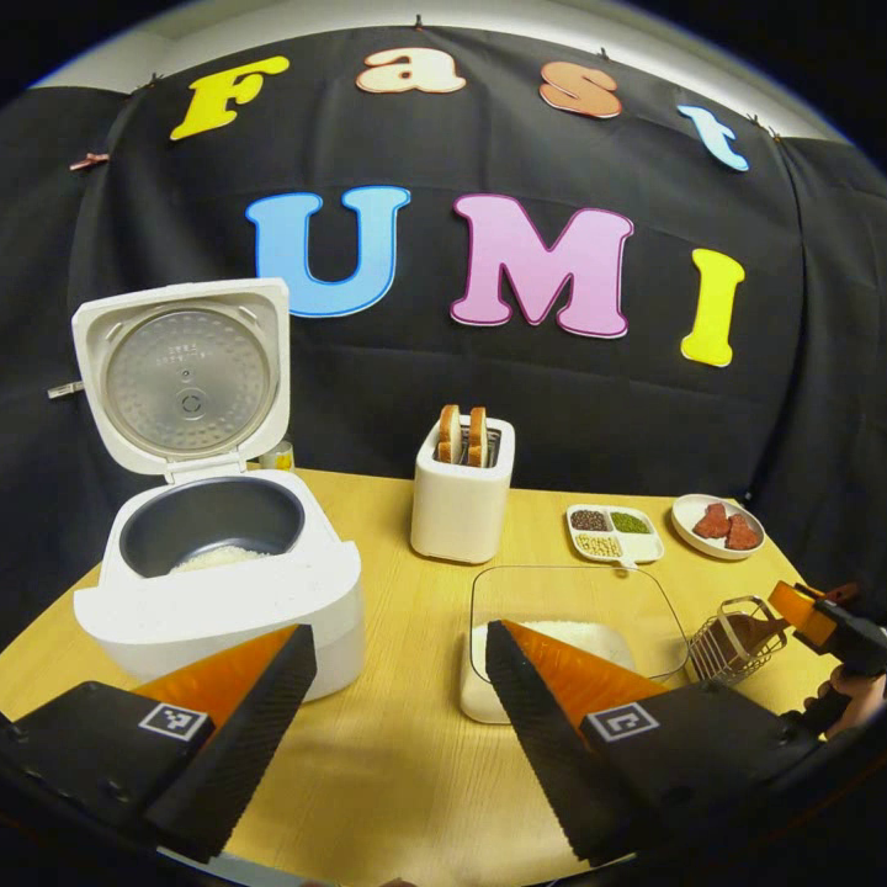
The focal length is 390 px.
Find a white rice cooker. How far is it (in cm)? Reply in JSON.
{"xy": [219, 604], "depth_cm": 21.5}
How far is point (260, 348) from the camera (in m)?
0.39
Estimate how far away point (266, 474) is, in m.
0.45
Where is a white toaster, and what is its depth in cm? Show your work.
Pixel: (465, 505)
Opposite edges: (414, 480), (506, 493)
Apparent size = √((506 − 414)² + (493 − 480)²) = 93 px
Real size ≈ 11.2 cm
Depth = focal length × real size ÷ apparent size = 390 × 11.2 ÷ 93 = 47.0 cm
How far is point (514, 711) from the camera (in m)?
0.10
